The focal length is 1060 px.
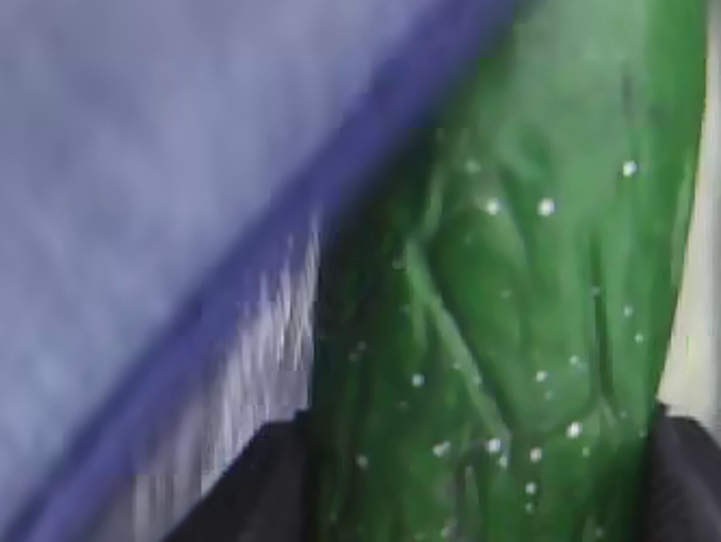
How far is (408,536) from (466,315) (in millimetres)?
21

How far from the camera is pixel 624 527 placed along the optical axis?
0.106 meters

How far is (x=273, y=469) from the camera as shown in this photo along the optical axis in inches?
4.04

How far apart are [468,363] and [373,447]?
0.039 ft

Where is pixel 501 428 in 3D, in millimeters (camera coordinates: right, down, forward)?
(13, 14, 96)

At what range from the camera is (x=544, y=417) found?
9.6 cm

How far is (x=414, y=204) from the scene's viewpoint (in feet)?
0.330

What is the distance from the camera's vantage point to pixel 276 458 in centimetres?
10.5

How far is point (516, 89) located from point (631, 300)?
0.073 ft

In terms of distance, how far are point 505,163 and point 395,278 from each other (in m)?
0.015

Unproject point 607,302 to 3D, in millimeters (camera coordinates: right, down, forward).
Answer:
(23, 3, 97)

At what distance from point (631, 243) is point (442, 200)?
0.059 feet

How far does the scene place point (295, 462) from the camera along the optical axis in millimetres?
105

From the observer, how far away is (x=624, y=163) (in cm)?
9.6

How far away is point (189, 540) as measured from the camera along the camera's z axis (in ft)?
0.300

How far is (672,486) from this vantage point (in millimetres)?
97

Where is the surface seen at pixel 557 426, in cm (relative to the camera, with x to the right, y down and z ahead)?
(1.8, 1.4, 9.7)
